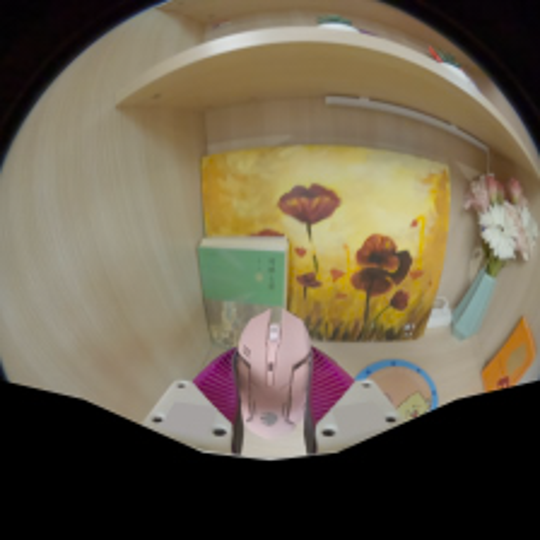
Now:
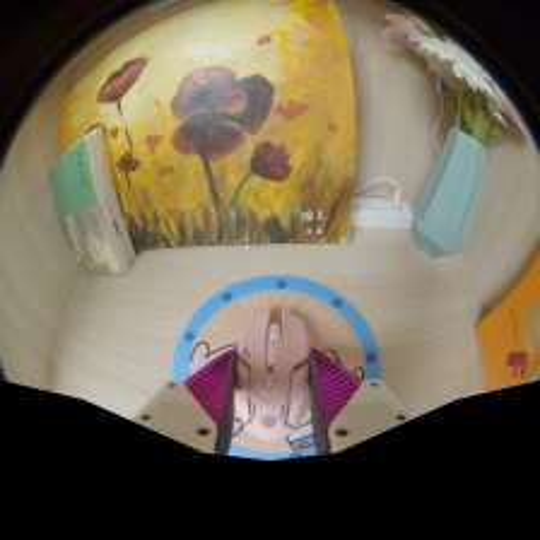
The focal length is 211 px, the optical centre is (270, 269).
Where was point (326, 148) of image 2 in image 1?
[425, 294]
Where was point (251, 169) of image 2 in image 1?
[390, 304]
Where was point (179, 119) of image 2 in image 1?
[359, 266]
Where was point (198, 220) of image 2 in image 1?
[350, 327]
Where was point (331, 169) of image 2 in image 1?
[424, 304]
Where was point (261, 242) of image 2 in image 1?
[380, 340]
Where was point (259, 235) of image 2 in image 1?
[381, 336]
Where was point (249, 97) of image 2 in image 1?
[400, 264]
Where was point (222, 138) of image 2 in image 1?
[381, 285]
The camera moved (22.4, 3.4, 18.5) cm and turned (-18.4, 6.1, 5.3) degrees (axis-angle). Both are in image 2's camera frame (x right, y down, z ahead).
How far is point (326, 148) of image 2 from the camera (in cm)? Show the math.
Match in image 1: (425, 294)
Lens distortion: too large to triangulate
Depth by eye ≈ 19.4 cm
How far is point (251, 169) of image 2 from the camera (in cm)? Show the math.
Match in image 1: (390, 304)
Lens distortion: too large to triangulate
Depth by eye ≈ 21.8 cm
